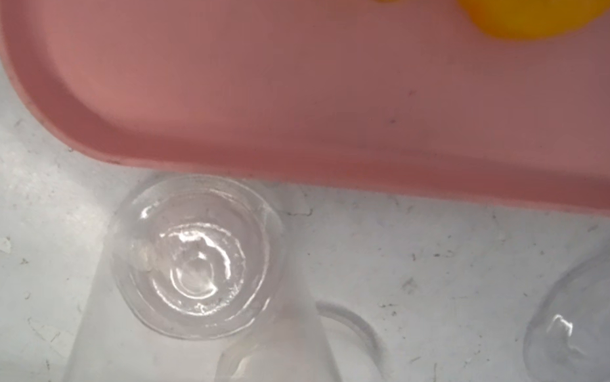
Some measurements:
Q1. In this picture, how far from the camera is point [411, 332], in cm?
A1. 18.5 centimeters

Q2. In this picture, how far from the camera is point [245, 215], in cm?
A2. 14.9 centimeters

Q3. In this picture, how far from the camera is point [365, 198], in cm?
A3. 16.1 centimeters

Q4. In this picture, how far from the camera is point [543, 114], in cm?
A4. 16.4 centimeters

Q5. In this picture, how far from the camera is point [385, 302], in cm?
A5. 17.7 centimeters

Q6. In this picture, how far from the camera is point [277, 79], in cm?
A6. 13.6 centimeters

